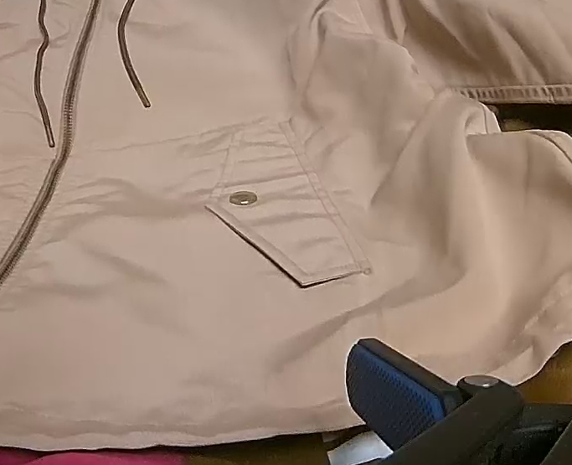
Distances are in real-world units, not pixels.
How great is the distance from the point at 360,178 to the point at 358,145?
2.6 cm

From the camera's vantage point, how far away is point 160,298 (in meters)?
0.274

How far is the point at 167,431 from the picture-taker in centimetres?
19.6

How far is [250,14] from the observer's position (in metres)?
0.456

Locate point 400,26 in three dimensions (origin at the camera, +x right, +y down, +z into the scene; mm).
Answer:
(80, -133, 394)

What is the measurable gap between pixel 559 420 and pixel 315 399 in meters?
0.140

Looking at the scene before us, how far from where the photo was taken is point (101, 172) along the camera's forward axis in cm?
37.4

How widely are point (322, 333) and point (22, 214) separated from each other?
19.6 centimetres

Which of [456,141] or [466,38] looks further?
[466,38]

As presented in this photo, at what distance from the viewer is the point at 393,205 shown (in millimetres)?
313

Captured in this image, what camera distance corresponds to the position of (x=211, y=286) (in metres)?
0.282

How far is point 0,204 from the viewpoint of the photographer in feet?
1.126

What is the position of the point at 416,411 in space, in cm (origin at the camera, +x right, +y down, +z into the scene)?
(2.4, 3.1, 10.6)

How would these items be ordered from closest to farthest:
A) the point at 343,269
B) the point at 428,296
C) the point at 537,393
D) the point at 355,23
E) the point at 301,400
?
the point at 537,393 < the point at 301,400 < the point at 428,296 < the point at 343,269 < the point at 355,23

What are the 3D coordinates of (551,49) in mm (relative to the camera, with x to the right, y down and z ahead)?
(144, -91, 301)

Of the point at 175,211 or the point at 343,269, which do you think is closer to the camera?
the point at 343,269

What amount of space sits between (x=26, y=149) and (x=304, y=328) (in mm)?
243

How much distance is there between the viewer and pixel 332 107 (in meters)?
0.381

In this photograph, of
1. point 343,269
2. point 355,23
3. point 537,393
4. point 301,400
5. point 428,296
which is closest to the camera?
point 537,393

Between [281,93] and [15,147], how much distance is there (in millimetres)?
185

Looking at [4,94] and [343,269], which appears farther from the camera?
[4,94]

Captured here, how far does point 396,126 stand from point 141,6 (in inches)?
10.37

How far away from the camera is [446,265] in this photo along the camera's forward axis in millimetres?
260
